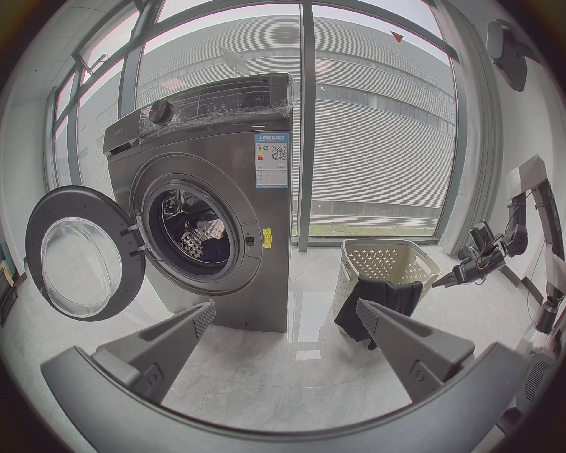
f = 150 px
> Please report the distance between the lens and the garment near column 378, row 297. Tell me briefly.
Roughly 15 inches from the viewpoint.
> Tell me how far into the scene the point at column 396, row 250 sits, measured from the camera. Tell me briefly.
Approximately 24 inches.
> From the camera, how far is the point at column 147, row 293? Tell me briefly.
It's 27 inches away.
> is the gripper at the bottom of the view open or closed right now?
it's open
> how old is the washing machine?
can't tell how old the washing machine is from a photo.
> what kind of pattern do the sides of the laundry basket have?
rows of small holes
